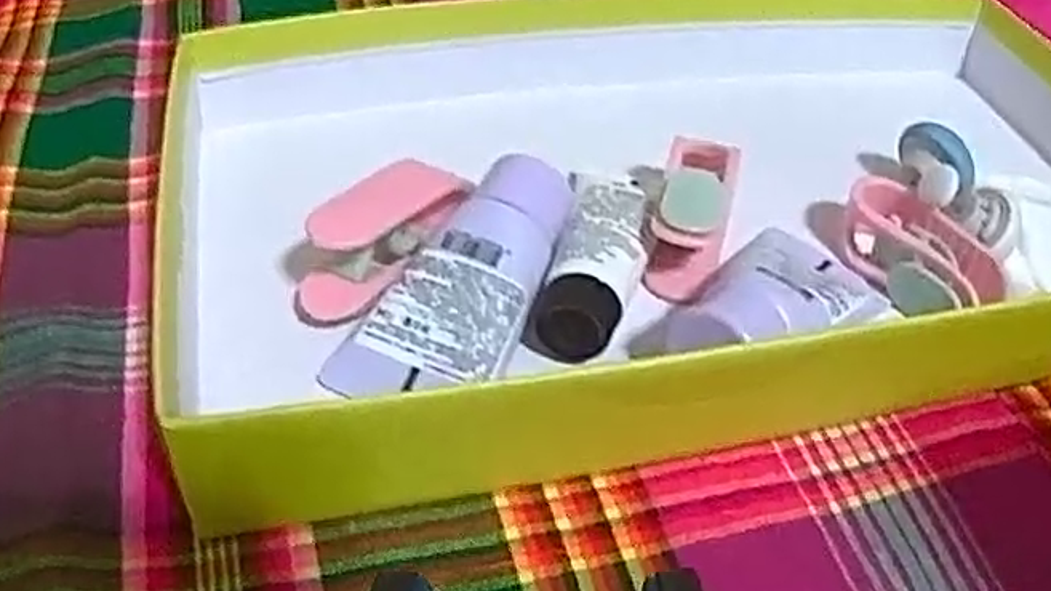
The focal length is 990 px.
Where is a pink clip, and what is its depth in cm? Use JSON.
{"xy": [371, 226], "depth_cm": 21.9}
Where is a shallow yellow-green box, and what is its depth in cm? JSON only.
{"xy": [282, 109], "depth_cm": 29.2}
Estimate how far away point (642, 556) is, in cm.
19.5
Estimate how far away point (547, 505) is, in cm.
20.2
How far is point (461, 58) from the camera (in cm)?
29.8
